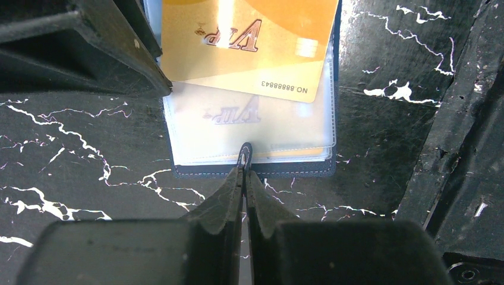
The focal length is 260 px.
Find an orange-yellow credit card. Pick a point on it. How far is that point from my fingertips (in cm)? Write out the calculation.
Where the fingertips would meet: at (243, 175), depth ≈ 14.9 cm
Orange-yellow credit card: at (245, 46), depth ≈ 13.2 cm
Ahead = object depth − fingertip depth = 13.2 − 14.9 = -1.7 cm
Right of the fingertips ≈ 0.2 cm
Down from the fingertips ≈ -6.9 cm
Total distance = √(ahead² + right² + down²) = √((-1.7)² + 0.2² + (-6.9)²) = 7.1 cm
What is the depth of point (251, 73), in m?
0.137
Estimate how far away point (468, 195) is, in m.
0.170
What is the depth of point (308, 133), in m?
0.148
